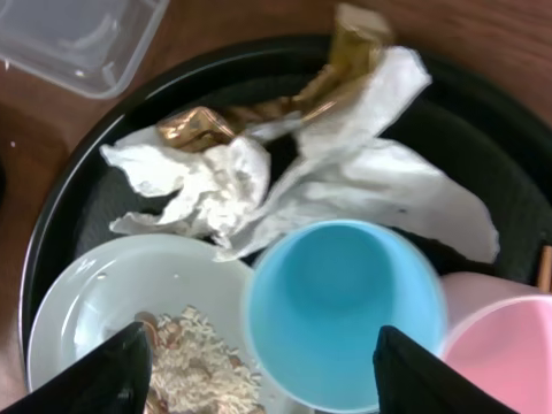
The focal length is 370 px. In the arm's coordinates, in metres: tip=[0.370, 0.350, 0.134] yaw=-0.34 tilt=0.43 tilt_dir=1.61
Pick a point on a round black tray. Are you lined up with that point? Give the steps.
Round black tray: pixel (466, 127)
Going straight down, the gripper lands at: (289, 275)
Gap right in the image: about 0.093 m
Gap up in the image: about 0.075 m
Image right, in the arm's axes = (cos(yaw), sin(yaw)) = (cos(-0.34), sin(-0.34)) = (0.943, -0.333)
Image up, in the arm's axes = (-sin(yaw), cos(yaw)) = (0.333, 0.943)
Move = gap right * image right + gap up * image up = 0.093 * (0.943, -0.333) + 0.075 * (0.333, 0.943) = (0.113, 0.040) m
New position = tip + move = (0.370, 0.350) + (0.113, 0.040) = (0.483, 0.390) m
Length of the move = sqrt(0.113^2 + 0.040^2) = 0.120 m
Lined up (within 0.02 m)? 0.120 >= 0.02, so no
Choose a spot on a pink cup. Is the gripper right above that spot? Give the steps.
Pink cup: pixel (537, 345)
Going straight down, the gripper lands at: (289, 275)
Gap right in the image: about 0.124 m
Gap up in the image: about -0.039 m
Image right, in the arm's axes = (cos(yaw), sin(yaw)) = (cos(-0.34), sin(-0.34)) = (0.943, -0.333)
Image up, in the arm's axes = (-sin(yaw), cos(yaw)) = (0.333, 0.943)
Move = gap right * image right + gap up * image up = 0.124 * (0.943, -0.333) + (-0.039) * (0.333, 0.943) = (0.104, -0.078) m
New position = tip + move = (0.370, 0.350) + (0.104, -0.078) = (0.474, 0.272) m
Length of the move = sqrt(0.104^2 + (-0.078)^2) = 0.130 m
Lined up (within 0.02 m)? 0.130 >= 0.02, so no
